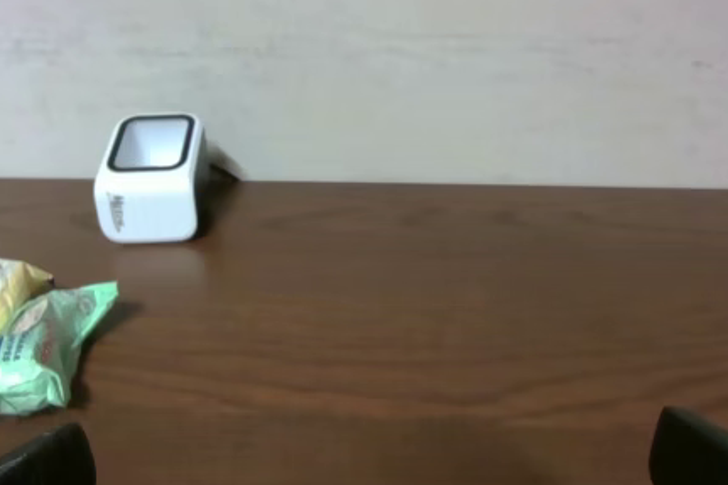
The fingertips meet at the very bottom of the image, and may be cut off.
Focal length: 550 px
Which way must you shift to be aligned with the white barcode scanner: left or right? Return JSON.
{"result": "left"}
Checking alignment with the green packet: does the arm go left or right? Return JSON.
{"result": "left"}
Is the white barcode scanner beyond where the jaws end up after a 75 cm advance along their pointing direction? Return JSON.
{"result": false}
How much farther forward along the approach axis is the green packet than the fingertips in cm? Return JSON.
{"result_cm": 17.8}
